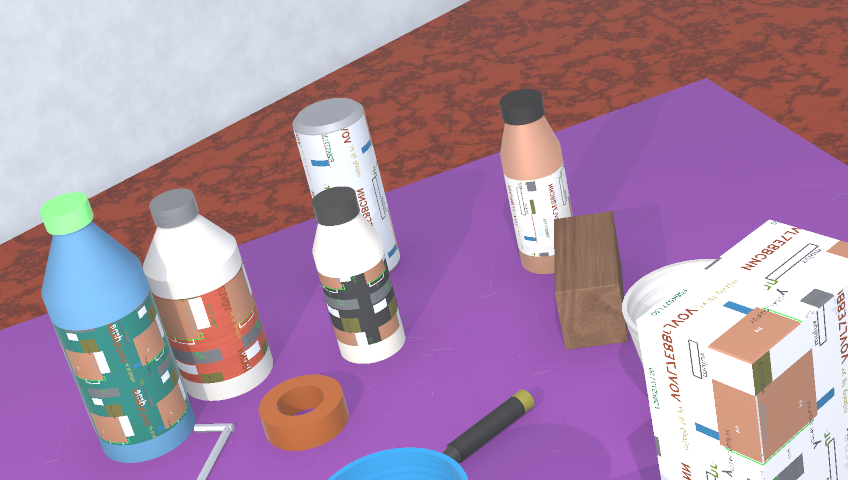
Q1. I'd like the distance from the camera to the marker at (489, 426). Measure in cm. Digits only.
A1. 89.1

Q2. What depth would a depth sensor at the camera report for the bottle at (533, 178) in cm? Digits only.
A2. 101.1

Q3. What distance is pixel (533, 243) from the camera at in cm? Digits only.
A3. 104.0

